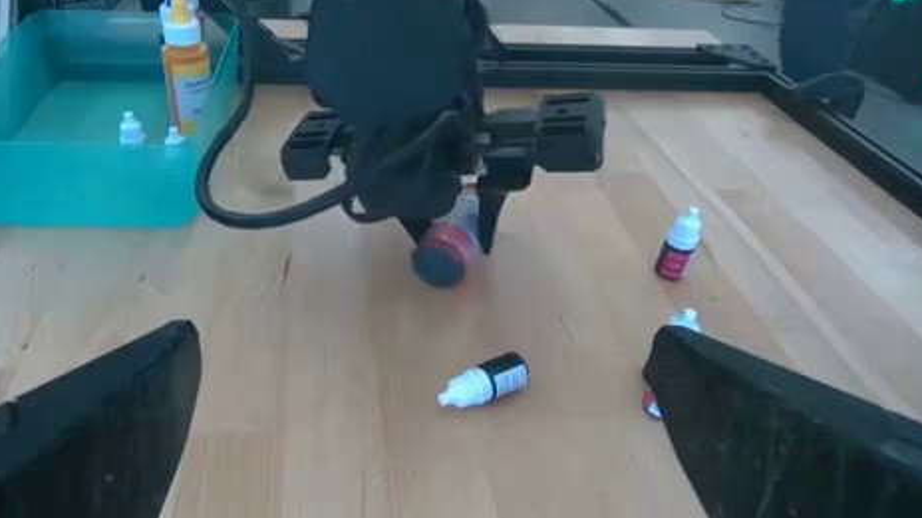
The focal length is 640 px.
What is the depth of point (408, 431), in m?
0.313
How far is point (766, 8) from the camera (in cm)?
347.7
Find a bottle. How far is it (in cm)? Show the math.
Position in the image: (686, 229)
Endpoints: (664, 278), (698, 209)
Size in pixels = sqrt((698 - 664)^2 + (278 - 209)^2) = 77 px
Real size: about 4.9 cm
Depth = focal length * real size / size in pixels = 640 * 4.9 / 77 = 40.7 cm
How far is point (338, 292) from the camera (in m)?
0.393
